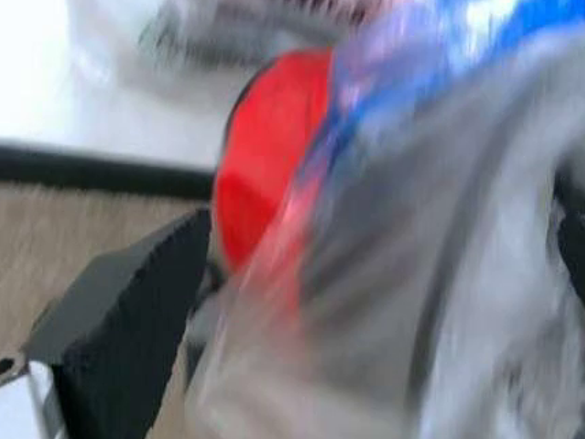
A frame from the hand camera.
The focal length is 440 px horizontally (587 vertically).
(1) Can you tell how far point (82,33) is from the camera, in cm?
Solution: around 39.6 centimeters
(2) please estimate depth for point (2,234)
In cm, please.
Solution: around 52.4 centimeters
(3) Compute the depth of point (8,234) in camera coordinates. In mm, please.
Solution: around 527 millimeters
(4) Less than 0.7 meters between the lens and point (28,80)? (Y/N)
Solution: Y
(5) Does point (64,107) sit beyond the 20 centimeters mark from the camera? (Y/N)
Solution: Y
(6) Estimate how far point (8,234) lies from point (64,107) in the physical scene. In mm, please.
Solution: around 128 millimeters
